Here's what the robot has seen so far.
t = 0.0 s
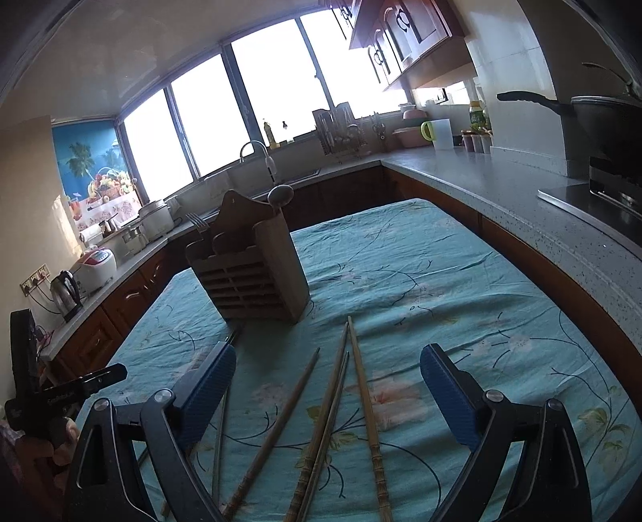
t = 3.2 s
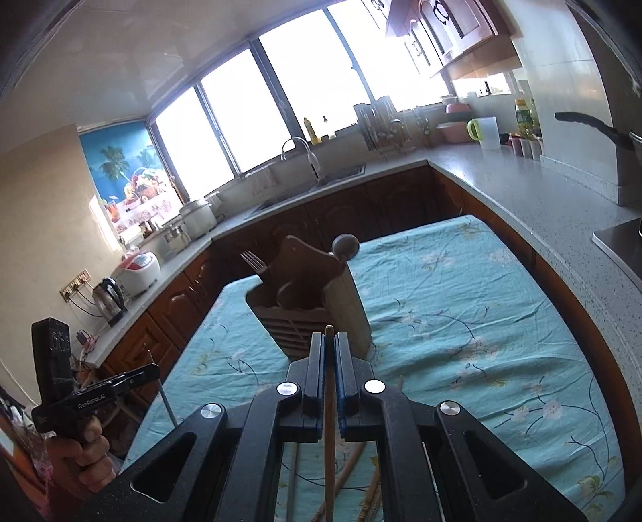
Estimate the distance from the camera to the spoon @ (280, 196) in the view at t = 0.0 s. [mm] 302 millimetres
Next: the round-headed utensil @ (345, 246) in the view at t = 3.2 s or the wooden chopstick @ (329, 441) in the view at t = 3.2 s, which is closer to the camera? the wooden chopstick
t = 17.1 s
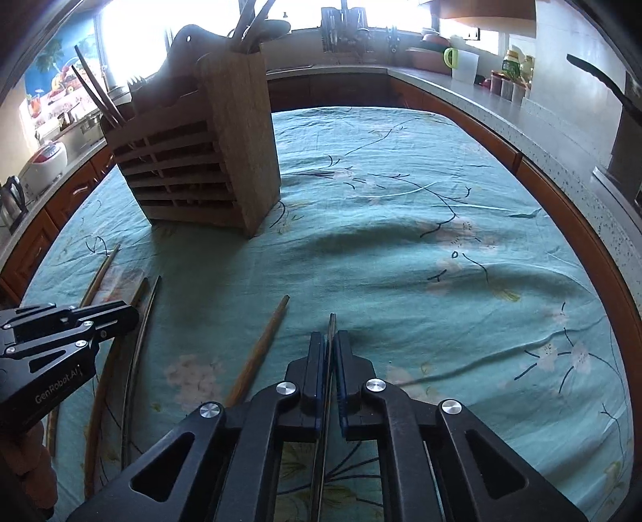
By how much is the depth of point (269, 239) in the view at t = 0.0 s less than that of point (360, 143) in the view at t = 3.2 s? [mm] 1228 millimetres
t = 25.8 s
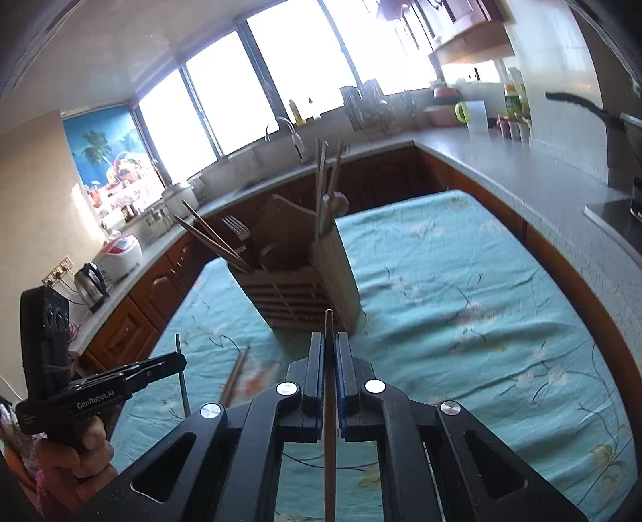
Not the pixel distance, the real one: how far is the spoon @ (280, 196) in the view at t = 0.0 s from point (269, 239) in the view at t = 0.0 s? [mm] 63 millimetres
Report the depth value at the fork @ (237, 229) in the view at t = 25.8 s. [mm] 340 millimetres
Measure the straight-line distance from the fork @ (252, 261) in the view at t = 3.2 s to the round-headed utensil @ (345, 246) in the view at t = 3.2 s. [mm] 155 millimetres
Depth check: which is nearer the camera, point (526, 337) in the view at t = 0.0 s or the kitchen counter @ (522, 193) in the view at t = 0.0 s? point (526, 337) in the view at t = 0.0 s
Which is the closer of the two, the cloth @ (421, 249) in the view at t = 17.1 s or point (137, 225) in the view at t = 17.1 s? the cloth @ (421, 249) in the view at t = 17.1 s
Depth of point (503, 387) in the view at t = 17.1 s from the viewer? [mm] 96 millimetres
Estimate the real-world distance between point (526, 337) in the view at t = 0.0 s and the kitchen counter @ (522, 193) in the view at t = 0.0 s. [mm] 300 millimetres
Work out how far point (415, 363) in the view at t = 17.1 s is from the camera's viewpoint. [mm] 114 millimetres
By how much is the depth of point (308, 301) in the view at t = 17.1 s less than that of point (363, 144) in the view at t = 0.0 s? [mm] 1309 millimetres
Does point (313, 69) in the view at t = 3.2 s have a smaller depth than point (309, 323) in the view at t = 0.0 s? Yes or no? no
